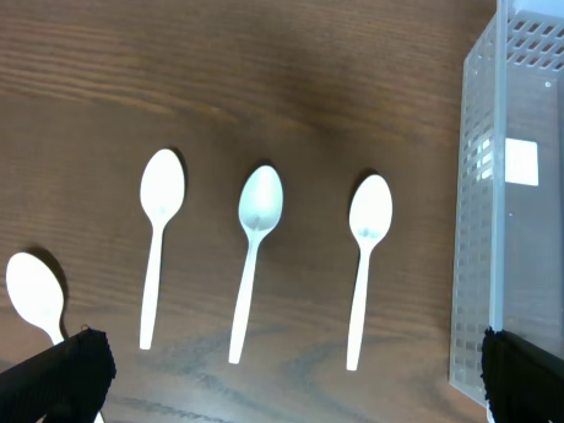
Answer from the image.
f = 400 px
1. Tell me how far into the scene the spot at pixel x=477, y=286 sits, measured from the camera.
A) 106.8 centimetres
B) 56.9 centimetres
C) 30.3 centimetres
C)
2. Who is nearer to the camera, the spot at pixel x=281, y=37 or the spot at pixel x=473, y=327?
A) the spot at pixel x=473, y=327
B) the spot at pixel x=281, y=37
A)
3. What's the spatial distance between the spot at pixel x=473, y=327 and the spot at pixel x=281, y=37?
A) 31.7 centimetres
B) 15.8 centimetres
A)
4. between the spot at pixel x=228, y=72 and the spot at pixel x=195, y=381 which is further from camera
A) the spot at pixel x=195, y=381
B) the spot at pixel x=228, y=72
B)
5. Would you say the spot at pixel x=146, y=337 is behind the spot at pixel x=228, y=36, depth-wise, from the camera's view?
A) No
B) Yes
A)
